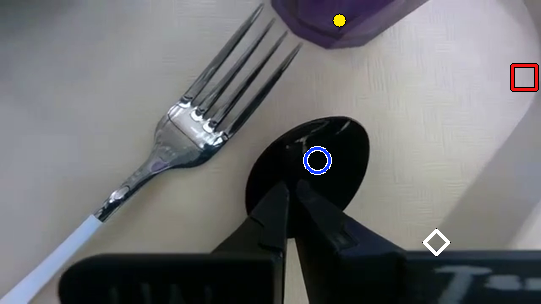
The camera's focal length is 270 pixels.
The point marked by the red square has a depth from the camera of 13.2 cm.
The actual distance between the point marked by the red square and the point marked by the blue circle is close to 11.4 cm.
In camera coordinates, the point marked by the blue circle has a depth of 10.8 cm.
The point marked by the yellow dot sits 10.0 cm from the camera.
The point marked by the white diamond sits 11.7 cm from the camera.
